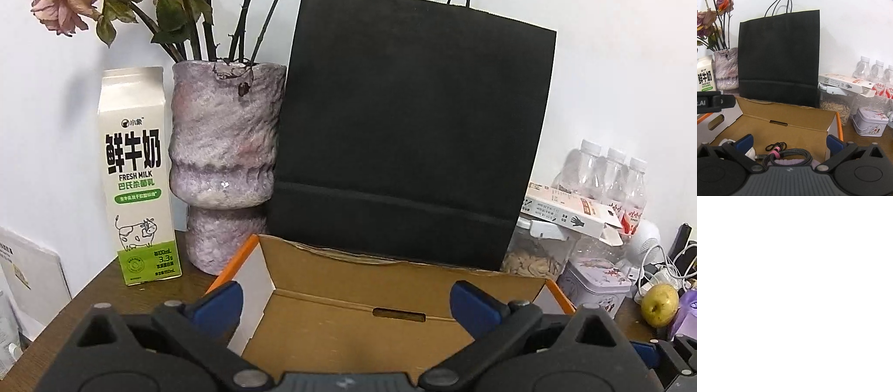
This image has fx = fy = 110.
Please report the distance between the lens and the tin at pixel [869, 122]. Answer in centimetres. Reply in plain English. The distance between the lens and the tin at pixel [869, 122] is 26 centimeters.
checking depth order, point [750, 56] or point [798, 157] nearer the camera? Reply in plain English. The nearer to the camera, of point [750, 56] and point [798, 157], is point [798, 157].
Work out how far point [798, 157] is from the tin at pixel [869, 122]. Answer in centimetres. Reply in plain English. The Euclidean distance from point [798, 157] to the tin at pixel [869, 122] measures 22 centimeters.
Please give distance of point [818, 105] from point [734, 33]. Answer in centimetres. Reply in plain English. Measured in 3D, the distance from point [818, 105] to point [734, 33] is 47 centimeters.
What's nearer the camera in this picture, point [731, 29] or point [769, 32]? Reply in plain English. Of point [731, 29] and point [769, 32], the shallower in depth is point [769, 32].
